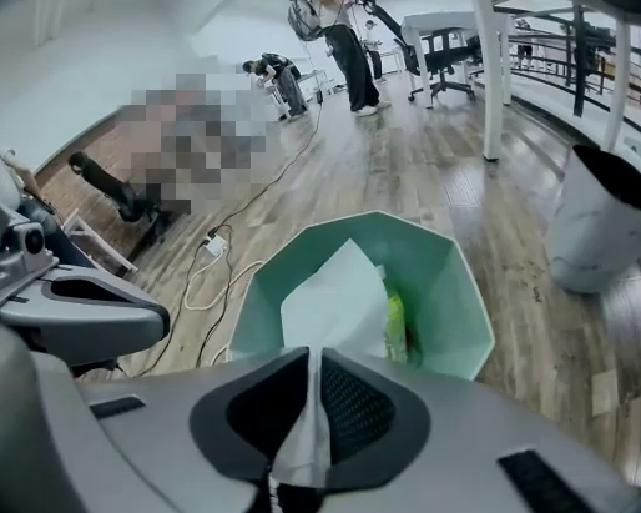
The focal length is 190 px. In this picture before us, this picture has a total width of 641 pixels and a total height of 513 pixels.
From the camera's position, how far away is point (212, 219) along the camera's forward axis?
3.827ft

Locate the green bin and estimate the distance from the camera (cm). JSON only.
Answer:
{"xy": [460, 297], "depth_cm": 13.7}

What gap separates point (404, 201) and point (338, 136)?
102.1 centimetres

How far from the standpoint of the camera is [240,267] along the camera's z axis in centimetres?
70.6

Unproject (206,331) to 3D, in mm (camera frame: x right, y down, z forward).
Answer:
(-385, 255, 559)

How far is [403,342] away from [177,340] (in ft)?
2.504

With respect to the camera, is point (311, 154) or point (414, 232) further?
point (311, 154)

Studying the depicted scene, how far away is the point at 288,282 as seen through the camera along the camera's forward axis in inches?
9.57

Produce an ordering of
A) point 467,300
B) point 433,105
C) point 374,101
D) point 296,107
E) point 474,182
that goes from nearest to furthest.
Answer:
point 467,300
point 474,182
point 433,105
point 374,101
point 296,107

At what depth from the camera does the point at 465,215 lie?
47.1 centimetres

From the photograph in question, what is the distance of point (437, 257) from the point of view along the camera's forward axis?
0.170 metres

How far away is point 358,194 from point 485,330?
0.692 metres

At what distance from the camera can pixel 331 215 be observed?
0.702 metres

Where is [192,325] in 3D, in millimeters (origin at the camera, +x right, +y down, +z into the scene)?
(-473, 258, 602)

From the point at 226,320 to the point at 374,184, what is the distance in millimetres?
749

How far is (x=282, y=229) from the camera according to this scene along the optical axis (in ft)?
2.495

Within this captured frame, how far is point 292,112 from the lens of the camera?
110.40 inches

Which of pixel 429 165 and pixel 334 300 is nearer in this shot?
pixel 334 300
